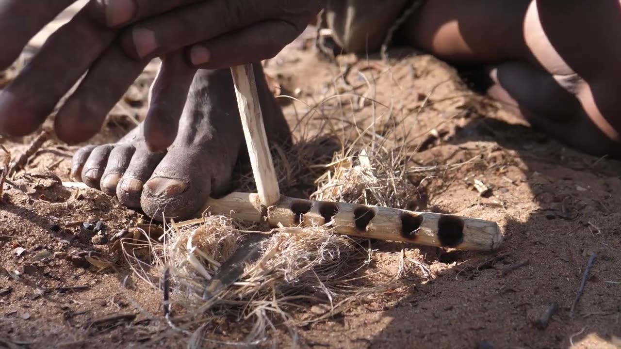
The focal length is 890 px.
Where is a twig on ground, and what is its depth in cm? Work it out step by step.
Pixel: (582, 284)
Endpoints: (570, 317), (594, 253)
Apparent span = sqrt((594 - 570)^2 + (317 - 253)^2) = 68 px
True span ≈ 3.8 cm
Distance = focal length * true span / apparent span = 890 * 3.8 / 68 = 49.7 cm
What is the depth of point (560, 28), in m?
0.641
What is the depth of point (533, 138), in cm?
69.7
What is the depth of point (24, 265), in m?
0.513
